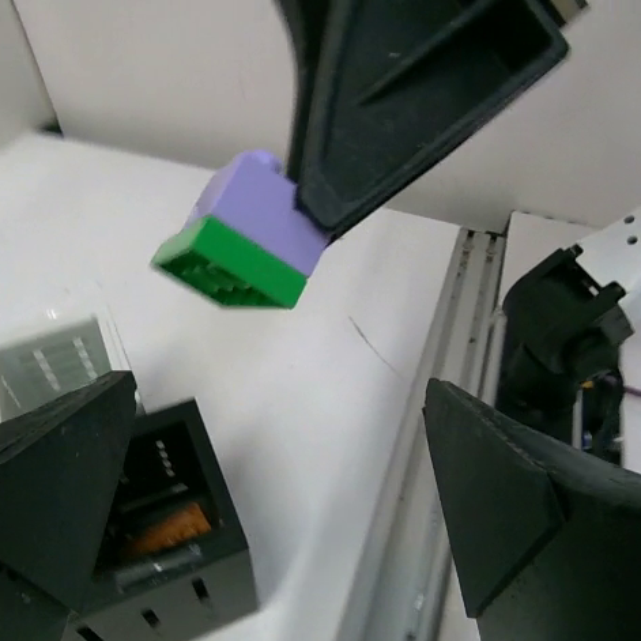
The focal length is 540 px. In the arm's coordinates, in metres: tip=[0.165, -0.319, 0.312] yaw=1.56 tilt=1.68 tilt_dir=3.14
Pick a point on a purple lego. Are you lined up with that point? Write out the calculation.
Purple lego: at (248, 196)
Where the gripper would land if lowered vertically: below the picture
Gap right in the picture ≈ -0.006 m
Gap up in the picture ≈ 0.022 m
Picture right, in the arm's axes = (cos(yaw), sin(yaw)) = (cos(1.56), sin(1.56)) = (0.011, 1.000)
Picture up, in the arm's axes = (-sin(yaw), cos(yaw)) = (-1.000, 0.011)
Move = gap right · picture right + gap up · picture up = -0.006 · (0.011, 1.000) + 0.022 · (-1.000, 0.011) = (-0.022, -0.006) m
Goal = tip + move = (0.165, -0.319) + (-0.022, -0.006) = (0.143, -0.325) m
Distance to move = √((-0.022)² + (-0.006)²) = 0.023 m
Lined up (within 0.02 m)? 0.023 ≥ 0.02, so no
